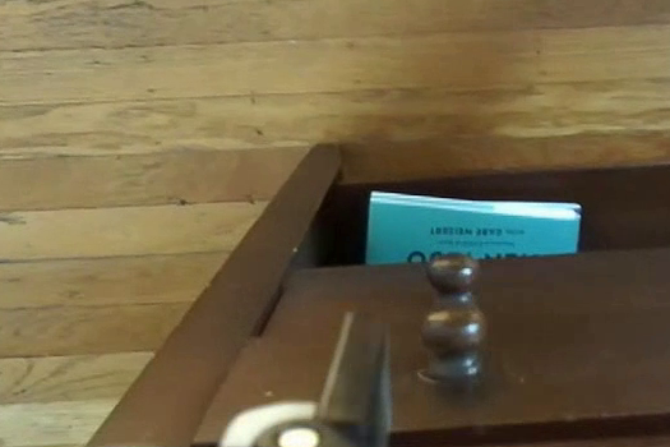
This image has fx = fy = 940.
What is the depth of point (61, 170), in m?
0.948
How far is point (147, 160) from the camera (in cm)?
94.6
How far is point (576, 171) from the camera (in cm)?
77.2
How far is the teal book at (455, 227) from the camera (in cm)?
72.5
